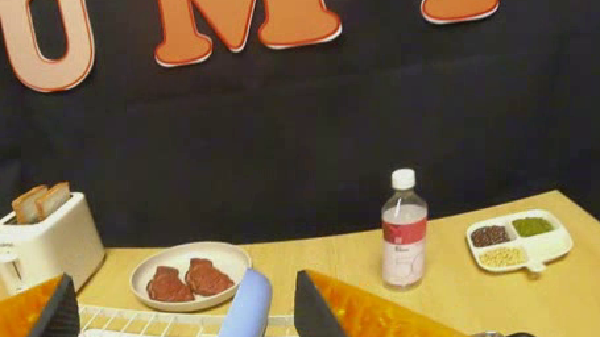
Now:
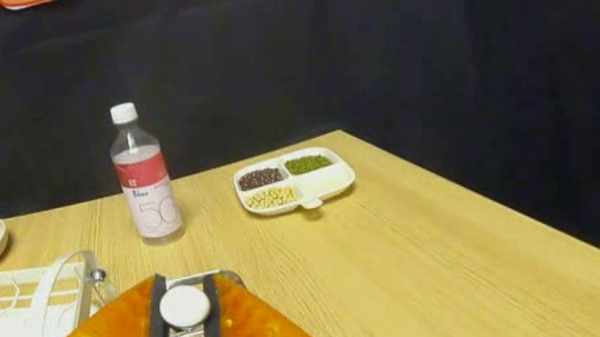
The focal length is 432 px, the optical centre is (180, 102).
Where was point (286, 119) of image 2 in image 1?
[509, 174]
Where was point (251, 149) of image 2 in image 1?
[474, 201]
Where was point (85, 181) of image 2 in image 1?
[319, 216]
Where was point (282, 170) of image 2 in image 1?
[510, 229]
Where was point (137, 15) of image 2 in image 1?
[395, 64]
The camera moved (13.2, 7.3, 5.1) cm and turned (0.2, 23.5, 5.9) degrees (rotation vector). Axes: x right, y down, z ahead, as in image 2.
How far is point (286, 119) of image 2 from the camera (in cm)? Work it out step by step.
Same point in image 1: (509, 174)
Lens distortion: too large to triangulate
Estimated depth ≈ 77.3 cm
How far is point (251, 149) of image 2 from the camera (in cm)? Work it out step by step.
Same point in image 1: (474, 201)
Lens distortion: too large to triangulate
Estimated depth ≈ 77.5 cm
